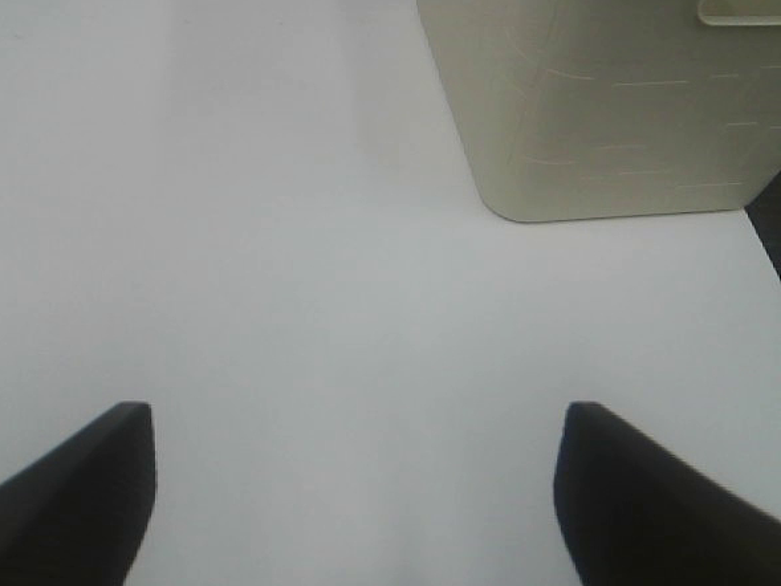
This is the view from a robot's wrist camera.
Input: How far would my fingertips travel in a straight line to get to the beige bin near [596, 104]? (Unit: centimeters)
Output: 30.6
